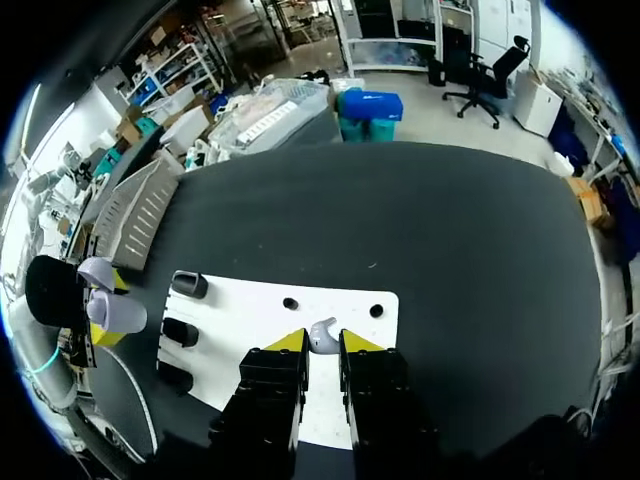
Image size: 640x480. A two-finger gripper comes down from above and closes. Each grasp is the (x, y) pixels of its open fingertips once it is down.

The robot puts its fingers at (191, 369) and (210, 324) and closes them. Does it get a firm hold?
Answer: No

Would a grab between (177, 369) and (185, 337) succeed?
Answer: No

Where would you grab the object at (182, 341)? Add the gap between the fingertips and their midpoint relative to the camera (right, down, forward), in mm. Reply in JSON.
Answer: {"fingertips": [[181, 350], [187, 313]], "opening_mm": 49, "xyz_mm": [-173, 100, 205]}

